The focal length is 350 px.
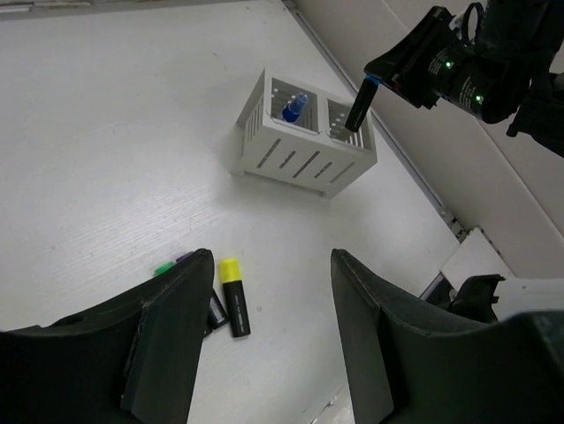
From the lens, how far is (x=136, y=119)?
516 mm

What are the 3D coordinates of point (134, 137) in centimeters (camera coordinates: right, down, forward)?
(-21.3, -10.8, 50.2)

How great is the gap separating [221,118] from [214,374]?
1.295ft

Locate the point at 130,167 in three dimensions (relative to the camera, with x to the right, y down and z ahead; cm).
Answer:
(-21.1, -6.1, 48.2)

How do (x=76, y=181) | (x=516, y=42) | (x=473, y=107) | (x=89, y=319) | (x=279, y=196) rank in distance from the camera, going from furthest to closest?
(x=279, y=196)
(x=76, y=181)
(x=473, y=107)
(x=516, y=42)
(x=89, y=319)

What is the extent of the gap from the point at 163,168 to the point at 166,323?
445mm

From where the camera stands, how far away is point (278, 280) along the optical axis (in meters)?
0.513

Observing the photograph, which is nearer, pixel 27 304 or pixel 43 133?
pixel 27 304

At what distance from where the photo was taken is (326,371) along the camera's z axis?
0.490m

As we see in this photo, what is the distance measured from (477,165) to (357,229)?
32.1 cm

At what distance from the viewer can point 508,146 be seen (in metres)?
0.668

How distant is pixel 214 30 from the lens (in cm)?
66.3

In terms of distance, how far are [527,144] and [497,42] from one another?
422 millimetres

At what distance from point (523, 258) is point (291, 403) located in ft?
1.989

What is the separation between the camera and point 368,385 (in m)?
0.085

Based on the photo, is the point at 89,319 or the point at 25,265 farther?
the point at 25,265

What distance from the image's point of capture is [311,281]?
538 millimetres

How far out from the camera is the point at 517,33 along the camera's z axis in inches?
12.05

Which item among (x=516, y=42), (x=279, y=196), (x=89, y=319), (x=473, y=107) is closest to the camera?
(x=89, y=319)

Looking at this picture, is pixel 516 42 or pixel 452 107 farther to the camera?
pixel 452 107

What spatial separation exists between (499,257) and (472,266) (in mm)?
106

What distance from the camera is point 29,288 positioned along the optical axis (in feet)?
1.235

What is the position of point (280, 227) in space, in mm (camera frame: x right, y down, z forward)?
(-2, 26, 551)
